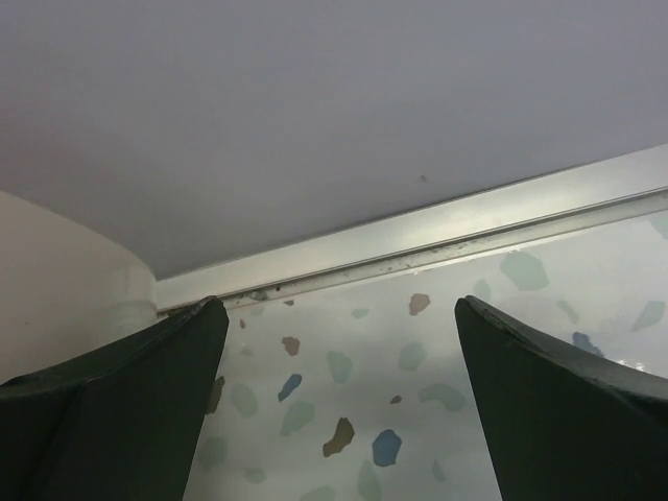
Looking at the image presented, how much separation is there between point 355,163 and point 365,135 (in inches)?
0.75

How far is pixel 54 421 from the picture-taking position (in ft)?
0.204

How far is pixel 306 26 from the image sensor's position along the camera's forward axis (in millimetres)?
112

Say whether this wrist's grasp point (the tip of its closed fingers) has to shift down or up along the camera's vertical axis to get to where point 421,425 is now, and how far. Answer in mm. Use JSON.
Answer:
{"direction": "down", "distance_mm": 53}

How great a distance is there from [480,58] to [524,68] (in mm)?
16

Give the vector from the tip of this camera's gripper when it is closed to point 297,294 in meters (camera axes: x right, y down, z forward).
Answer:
(-0.021, 0.002, 0.063)

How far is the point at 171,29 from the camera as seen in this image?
110 millimetres

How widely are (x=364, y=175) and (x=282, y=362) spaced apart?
100 mm

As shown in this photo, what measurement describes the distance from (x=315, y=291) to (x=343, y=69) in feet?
0.370

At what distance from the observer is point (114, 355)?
9.0 cm

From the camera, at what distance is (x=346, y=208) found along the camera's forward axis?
0.209 m

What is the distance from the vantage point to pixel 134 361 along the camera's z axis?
8.7 cm

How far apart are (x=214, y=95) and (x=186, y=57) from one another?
0.61 inches

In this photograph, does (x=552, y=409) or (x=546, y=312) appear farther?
(x=546, y=312)

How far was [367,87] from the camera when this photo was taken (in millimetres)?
135

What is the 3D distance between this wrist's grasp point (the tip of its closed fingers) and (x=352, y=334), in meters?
0.050

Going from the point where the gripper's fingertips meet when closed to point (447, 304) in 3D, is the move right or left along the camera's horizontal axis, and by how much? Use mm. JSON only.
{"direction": "right", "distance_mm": 48}

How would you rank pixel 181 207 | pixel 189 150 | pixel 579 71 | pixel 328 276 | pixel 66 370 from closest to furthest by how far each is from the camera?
pixel 66 370, pixel 579 71, pixel 189 150, pixel 181 207, pixel 328 276

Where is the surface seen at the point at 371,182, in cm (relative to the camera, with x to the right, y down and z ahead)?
(1.3, -3.4, 18.9)

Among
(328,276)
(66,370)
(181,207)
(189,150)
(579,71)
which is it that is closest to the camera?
(66,370)

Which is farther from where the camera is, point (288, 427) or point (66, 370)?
point (288, 427)

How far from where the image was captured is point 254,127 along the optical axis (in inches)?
5.85

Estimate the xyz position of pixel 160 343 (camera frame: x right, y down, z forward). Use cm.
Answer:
(-4.4, 2.1, 9.8)

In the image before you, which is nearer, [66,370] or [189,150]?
[66,370]

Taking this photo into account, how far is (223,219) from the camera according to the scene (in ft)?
0.689

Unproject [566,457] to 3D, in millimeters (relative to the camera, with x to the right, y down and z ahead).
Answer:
(42, 38, 77)

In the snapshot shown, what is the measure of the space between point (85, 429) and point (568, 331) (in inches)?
6.37
